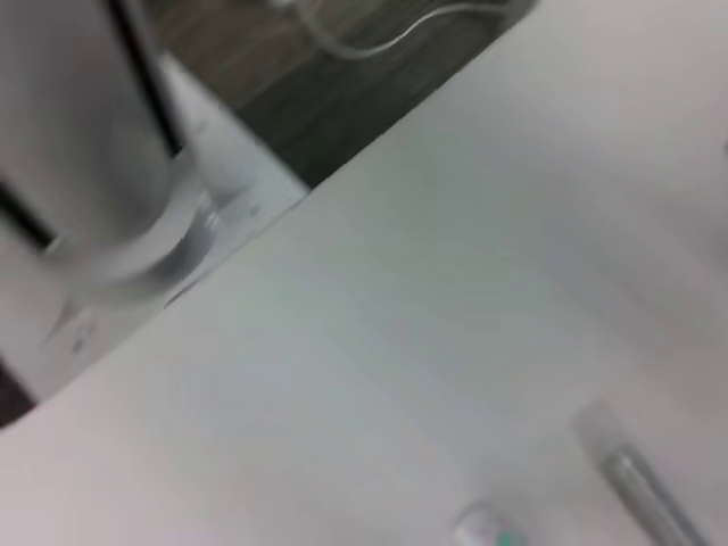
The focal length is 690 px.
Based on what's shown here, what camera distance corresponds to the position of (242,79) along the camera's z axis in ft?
3.693

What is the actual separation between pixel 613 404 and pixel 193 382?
166 millimetres

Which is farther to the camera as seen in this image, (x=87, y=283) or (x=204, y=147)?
(x=204, y=147)

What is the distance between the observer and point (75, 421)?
26.0 cm

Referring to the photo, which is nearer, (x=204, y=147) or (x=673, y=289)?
(x=673, y=289)

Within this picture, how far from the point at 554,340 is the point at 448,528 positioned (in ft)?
0.284

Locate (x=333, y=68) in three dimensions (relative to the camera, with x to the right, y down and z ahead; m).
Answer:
(-0.062, -0.340, 1.145)

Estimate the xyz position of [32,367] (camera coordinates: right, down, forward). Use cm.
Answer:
(-37.4, 10.4, 76.8)

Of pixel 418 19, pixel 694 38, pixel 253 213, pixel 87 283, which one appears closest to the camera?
pixel 694 38

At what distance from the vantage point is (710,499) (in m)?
0.267

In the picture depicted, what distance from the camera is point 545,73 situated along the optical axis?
33.5 cm

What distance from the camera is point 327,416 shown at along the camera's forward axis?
0.877 ft

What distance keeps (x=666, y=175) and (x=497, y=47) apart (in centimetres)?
10.1

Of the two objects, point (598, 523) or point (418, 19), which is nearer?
point (598, 523)

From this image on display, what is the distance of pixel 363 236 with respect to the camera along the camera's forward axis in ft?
0.971

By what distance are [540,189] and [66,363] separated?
24.89 inches

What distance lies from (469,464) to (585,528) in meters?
0.048

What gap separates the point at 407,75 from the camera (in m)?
1.149

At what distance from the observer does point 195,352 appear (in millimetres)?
272

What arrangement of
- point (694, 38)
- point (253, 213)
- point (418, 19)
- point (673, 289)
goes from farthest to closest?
point (418, 19) → point (253, 213) → point (694, 38) → point (673, 289)

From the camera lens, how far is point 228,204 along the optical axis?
83.2 centimetres

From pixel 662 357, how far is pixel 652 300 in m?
0.025

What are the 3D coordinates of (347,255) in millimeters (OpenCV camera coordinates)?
(-10, -8, 292)
